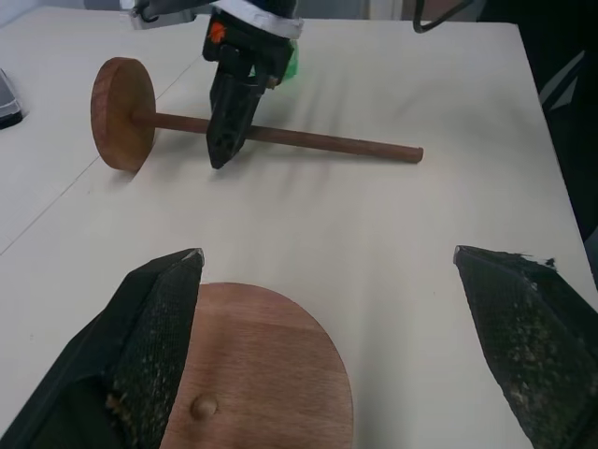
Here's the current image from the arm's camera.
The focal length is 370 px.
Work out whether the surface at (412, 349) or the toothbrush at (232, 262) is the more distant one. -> not visible
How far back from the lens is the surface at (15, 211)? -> 11.6 inches
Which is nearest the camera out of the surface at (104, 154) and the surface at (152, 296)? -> the surface at (152, 296)
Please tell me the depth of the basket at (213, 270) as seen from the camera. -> basket not found
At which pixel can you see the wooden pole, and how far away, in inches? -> (309, 140), 11.8 inches
